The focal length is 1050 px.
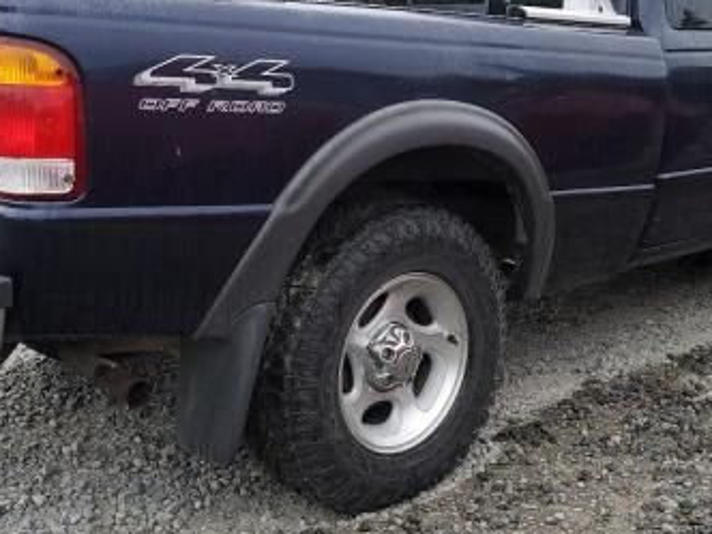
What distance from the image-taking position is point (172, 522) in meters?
2.97

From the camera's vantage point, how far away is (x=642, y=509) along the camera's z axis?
121 inches

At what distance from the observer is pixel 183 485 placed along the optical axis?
3.17 meters

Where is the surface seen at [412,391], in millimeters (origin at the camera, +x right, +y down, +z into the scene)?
(171, 377, 3166)

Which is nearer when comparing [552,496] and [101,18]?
[101,18]

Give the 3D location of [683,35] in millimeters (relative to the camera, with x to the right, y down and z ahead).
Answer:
(1178, -835, 3797)

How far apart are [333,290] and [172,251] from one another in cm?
49

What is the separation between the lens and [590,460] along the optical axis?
134 inches

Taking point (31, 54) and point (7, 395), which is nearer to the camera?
point (31, 54)

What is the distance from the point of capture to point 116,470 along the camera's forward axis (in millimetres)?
3257

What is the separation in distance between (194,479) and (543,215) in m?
1.36

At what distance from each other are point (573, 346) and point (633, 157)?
113 cm

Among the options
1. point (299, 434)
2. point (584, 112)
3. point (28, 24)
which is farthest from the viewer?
point (584, 112)

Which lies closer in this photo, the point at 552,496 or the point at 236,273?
the point at 236,273

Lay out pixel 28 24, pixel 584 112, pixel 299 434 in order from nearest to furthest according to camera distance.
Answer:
1. pixel 28 24
2. pixel 299 434
3. pixel 584 112

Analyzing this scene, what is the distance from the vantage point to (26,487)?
3.13 m

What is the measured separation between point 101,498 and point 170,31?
1469 millimetres

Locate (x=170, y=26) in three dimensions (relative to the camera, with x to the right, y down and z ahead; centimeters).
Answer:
(-42, -54, 234)

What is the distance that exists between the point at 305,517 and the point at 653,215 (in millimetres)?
1708

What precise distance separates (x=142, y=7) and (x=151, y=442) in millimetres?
1633

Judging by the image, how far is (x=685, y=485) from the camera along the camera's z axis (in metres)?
3.22

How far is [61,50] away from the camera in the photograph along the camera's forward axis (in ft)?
7.23

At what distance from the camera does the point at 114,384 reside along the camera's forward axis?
8.73 feet
